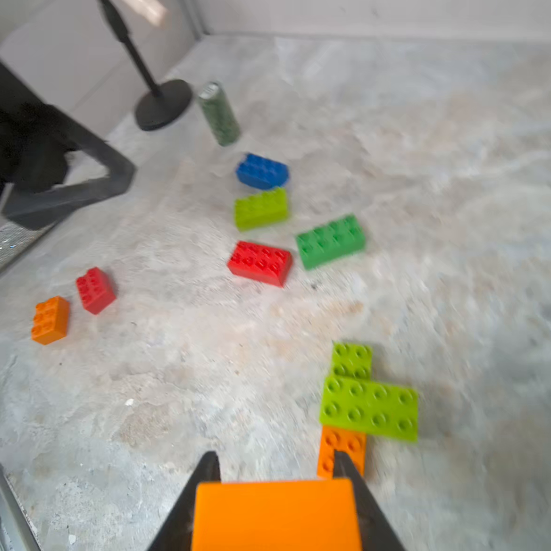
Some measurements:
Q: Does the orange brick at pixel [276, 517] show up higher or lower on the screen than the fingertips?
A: lower
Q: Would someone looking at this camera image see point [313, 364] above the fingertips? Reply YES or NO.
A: YES
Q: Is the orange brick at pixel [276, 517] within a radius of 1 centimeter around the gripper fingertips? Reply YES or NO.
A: NO
